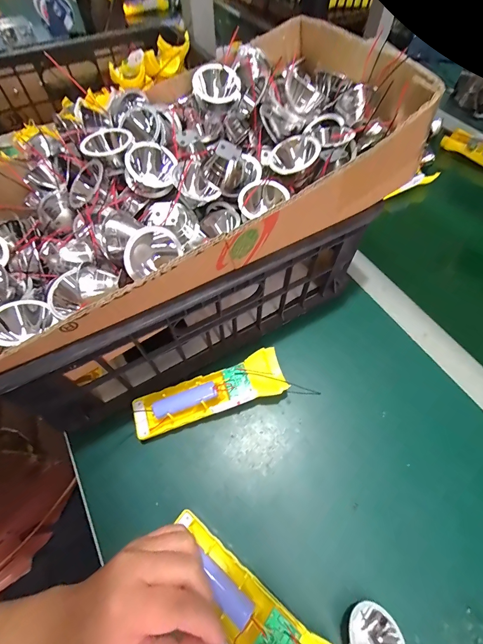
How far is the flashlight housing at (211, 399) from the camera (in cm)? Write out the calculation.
Endpoints: (135, 427), (281, 368)
True size ≈ 17.0 cm
Size in the image = √((281 - 135)² + (427 - 368)²) = 157 px
Focal length ≈ 300 px
Distance = focal length × true size / size in the image = 300 × 17.0 / 157 = 32.5 cm
